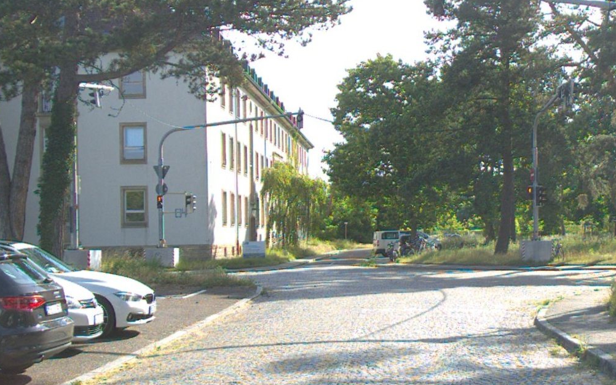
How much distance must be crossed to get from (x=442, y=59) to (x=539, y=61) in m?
9.19

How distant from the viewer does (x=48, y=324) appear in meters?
11.1

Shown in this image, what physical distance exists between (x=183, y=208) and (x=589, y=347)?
46565 millimetres

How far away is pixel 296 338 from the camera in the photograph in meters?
15.2

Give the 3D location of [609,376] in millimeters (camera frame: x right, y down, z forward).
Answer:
(3357, 1961, 10759)

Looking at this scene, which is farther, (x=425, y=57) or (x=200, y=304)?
(x=425, y=57)

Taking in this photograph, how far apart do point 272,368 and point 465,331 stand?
16.8ft

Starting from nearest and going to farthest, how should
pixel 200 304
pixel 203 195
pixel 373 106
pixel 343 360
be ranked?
1. pixel 343 360
2. pixel 200 304
3. pixel 203 195
4. pixel 373 106

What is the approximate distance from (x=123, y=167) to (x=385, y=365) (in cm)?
4769

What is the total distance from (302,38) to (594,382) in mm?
20621

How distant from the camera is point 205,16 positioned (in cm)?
2600

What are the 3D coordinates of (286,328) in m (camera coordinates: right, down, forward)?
(-0.35, 2.21, 16.92)

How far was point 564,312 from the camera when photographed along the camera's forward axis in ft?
59.1

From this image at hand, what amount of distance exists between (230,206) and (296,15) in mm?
37578

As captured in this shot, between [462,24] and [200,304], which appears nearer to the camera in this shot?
[200,304]

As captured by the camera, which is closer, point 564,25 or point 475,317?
point 475,317

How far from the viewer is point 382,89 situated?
65.8m

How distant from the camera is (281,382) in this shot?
10.6 metres

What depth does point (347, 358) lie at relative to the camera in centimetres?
1253

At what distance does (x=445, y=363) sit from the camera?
1181 centimetres

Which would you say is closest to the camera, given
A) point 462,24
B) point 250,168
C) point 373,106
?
point 462,24

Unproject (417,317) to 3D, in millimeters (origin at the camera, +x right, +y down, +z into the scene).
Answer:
(2049, 2236, 18509)

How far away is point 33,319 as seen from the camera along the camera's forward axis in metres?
10.9
